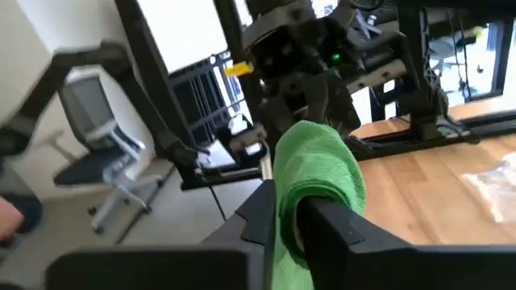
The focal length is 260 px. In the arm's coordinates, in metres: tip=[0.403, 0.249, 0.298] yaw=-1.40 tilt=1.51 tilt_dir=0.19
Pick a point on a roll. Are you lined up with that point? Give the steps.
Roll: pixel (318, 177)
Going straight down, the gripper lands at: (287, 191)
Error right in the picture ≈ 0.013 m
Error up in the picture ≈ -0.017 m, ignoring height (the point only appears above the landing spot because of the viewpoint)
Picture right, in the arm's axes = (cos(yaw), sin(yaw)) = (cos(-1.40), sin(-1.40)) = (0.170, -0.985)
Picture up, in the arm's axes = (-sin(yaw), cos(yaw)) = (0.985, 0.170)
Move = error right * picture right + error up * picture up = 0.013 * (0.170, -0.985) + (-0.017) * (0.985, 0.170) = (-0.015, -0.016) m
Target = tip + move = (0.403, 0.249) + (-0.015, -0.016) = (0.388, 0.233) m
Distance to move = sqrt((-0.015)^2 + (-0.016)^2) = 0.022 m
Lined up (within 0.02 m)? 0.022 >= 0.02, so no
